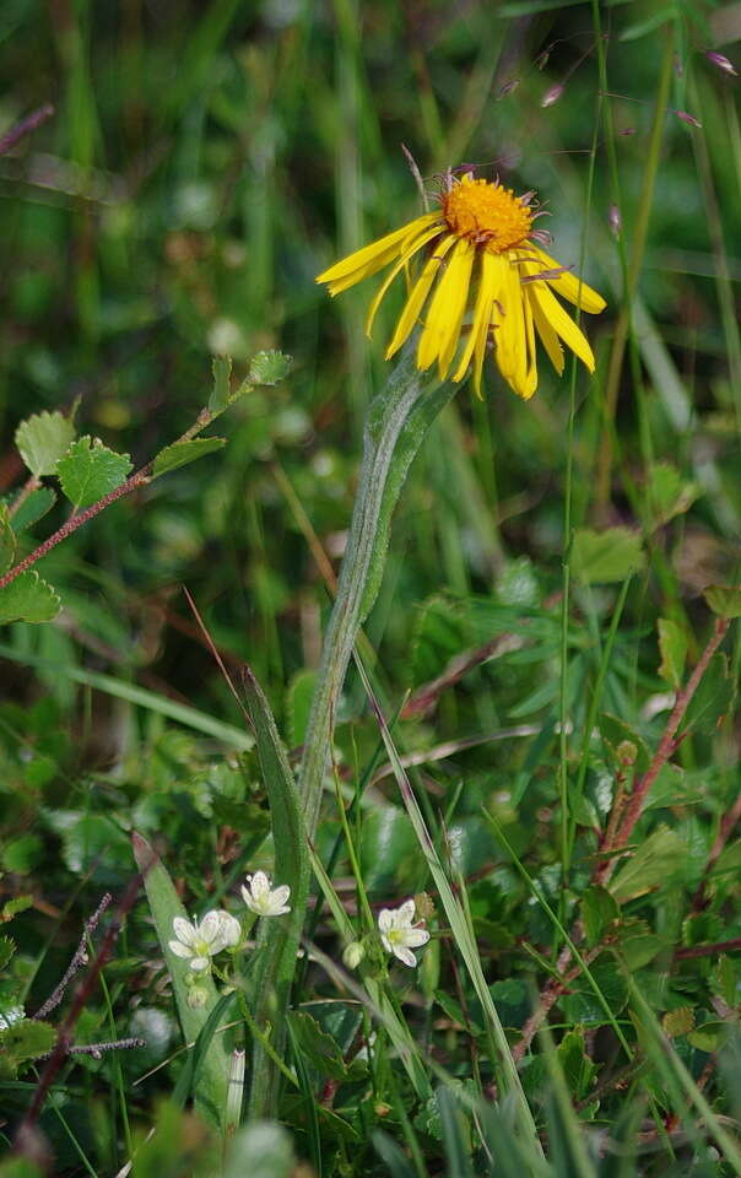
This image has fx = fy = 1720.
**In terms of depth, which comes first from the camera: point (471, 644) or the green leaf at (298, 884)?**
the green leaf at (298, 884)

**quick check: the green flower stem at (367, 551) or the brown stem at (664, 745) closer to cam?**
the green flower stem

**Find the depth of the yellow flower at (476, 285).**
approx. 25.9 centimetres

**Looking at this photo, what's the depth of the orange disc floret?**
approx. 25.6 centimetres

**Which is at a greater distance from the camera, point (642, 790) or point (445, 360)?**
point (642, 790)

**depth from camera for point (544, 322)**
approx. 26.8 centimetres

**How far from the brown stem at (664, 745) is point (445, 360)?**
approx. 8.5 centimetres

